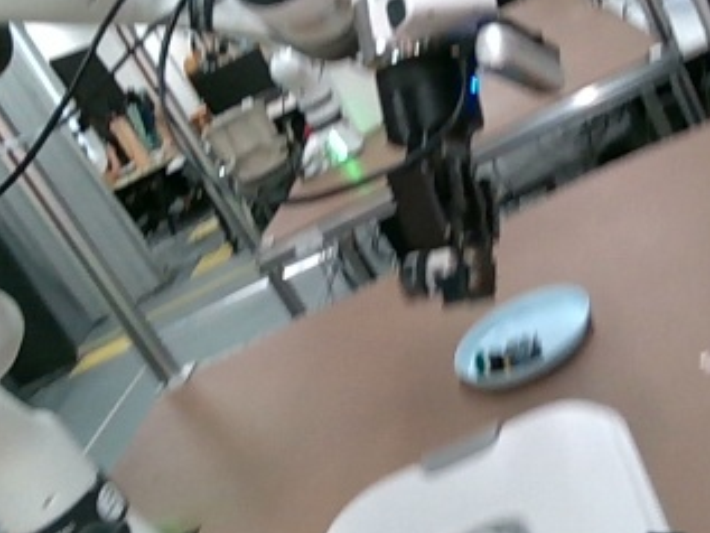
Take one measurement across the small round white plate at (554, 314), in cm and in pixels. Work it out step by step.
Actual size ≈ 18.5 cm
Edge pixels: (457, 373), (589, 307)
Size in the image = √((589 − 457)² + (373 − 307)²) = 148 px
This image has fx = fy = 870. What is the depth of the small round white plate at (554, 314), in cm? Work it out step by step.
Depth = focal length × actual size / size in the image = 870 × 18.5 / 148 = 108.8 cm
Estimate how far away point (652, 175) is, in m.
1.41
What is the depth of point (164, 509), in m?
1.17
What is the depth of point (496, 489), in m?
0.82
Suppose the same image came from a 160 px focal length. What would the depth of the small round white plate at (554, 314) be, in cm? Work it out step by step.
Depth = focal length × actual size / size in the image = 160 × 18.5 / 148 = 20.0 cm
